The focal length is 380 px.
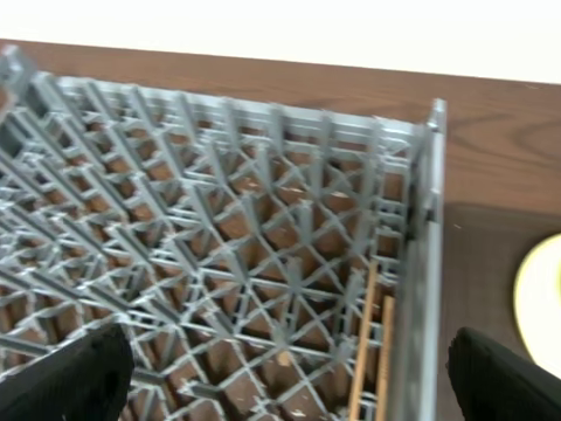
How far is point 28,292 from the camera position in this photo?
388 mm

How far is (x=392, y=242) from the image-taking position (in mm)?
397

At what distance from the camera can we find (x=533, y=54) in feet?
1.555

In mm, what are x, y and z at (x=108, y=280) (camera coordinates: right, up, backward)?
(-175, -71, -389)

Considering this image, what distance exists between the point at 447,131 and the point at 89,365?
0.490m

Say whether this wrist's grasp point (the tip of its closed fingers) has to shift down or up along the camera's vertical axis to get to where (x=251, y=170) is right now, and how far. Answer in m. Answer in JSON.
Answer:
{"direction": "up", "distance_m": 0.081}

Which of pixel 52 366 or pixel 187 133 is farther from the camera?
pixel 187 133

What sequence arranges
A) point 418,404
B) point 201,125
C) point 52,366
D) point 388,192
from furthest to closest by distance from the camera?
point 201,125, point 388,192, point 418,404, point 52,366

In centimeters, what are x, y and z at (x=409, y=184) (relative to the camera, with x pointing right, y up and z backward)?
(14.5, 2.9, -42.2)

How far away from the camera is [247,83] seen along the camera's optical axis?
53.8 centimetres

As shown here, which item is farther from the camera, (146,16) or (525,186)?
(146,16)

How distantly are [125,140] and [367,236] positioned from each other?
27.8 cm

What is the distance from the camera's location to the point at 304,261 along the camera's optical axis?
1.292 feet

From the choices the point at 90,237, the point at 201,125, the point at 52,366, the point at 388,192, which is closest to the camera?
the point at 52,366

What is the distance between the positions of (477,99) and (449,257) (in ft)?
0.797

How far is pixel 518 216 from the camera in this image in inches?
16.14

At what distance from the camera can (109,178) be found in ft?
1.484

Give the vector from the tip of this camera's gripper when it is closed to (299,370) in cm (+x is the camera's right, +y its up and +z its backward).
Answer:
(1.6, -10.8, -24.1)

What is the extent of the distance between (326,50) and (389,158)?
194 mm

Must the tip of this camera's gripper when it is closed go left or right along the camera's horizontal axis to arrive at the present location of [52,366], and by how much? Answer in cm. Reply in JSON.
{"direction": "left", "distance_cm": 4.4}

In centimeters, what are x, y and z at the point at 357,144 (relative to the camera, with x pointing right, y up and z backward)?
(9.5, 8.1, -46.6)

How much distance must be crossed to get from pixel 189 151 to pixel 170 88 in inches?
5.25

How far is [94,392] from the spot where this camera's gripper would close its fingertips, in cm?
4.4

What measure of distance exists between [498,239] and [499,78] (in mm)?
253

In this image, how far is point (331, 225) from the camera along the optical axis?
402 millimetres

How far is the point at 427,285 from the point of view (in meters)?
0.285

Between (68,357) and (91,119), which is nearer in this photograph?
(68,357)
